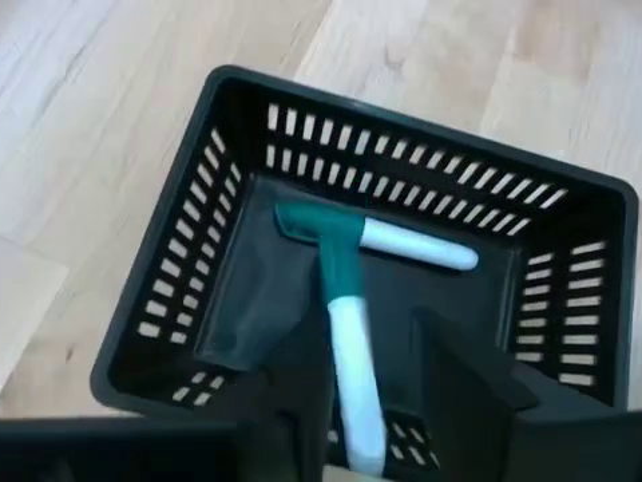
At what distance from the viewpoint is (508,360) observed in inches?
2.91

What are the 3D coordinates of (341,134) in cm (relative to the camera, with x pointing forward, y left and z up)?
(17.3, -0.8, 4.2)

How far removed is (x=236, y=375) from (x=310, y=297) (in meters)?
0.044

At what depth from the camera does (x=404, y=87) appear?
0.223m

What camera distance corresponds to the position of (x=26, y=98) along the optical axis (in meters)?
0.201

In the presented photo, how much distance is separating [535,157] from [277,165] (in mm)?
101

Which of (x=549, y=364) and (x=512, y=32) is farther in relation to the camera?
(x=512, y=32)

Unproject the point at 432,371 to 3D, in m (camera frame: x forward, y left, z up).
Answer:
(0.088, -0.023, -0.027)

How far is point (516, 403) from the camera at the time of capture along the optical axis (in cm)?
6.0

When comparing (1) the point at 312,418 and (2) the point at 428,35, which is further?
(2) the point at 428,35

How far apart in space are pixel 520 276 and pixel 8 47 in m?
0.264

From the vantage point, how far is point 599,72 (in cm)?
23.8

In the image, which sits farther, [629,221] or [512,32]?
[512,32]

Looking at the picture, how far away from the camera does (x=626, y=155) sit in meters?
0.224

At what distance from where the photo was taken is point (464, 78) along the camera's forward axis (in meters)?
0.228

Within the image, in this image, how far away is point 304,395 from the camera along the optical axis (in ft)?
0.214

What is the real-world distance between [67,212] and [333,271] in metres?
0.120
